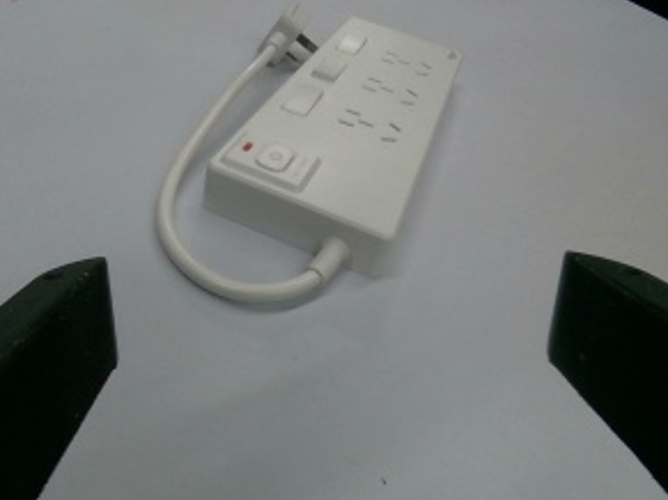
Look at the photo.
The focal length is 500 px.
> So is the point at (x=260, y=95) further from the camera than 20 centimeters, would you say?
yep
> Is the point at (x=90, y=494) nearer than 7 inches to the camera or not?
yep
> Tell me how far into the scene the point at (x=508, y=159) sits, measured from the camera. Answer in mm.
about 319 millimeters
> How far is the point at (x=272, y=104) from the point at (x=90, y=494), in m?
about 0.190 meters
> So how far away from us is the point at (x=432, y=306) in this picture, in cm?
about 21.8 centimeters
